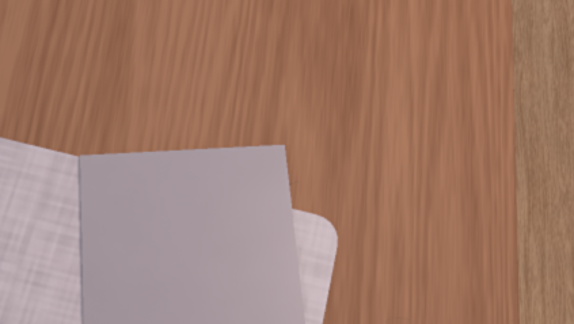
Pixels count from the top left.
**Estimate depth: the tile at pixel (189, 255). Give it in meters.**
approximately 0.341 metres

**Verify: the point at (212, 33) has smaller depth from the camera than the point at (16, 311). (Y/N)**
N

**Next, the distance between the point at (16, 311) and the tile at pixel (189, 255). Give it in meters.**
approximately 0.085 metres

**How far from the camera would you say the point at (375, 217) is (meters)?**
approximately 0.365 metres

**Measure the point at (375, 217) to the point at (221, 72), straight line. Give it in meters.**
approximately 0.110 metres

